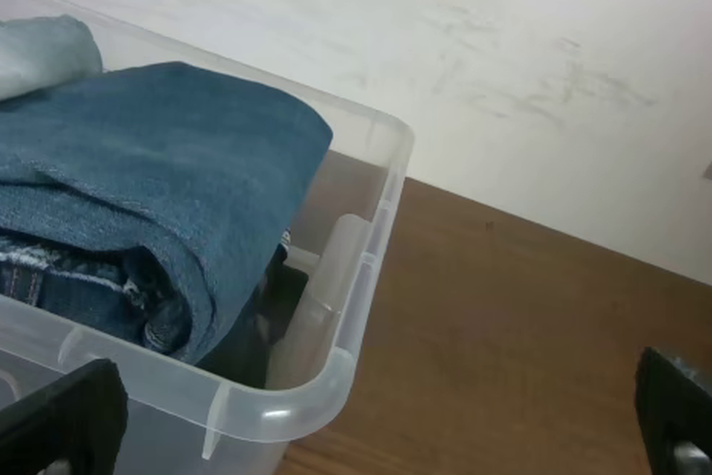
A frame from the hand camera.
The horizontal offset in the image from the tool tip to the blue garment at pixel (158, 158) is 3.6 in to the left.
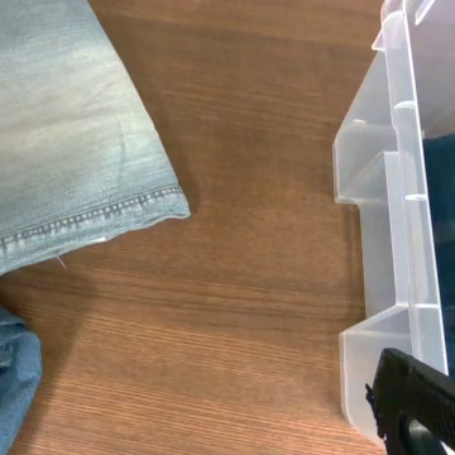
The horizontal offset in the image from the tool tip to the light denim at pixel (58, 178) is 3.4 in to the left.
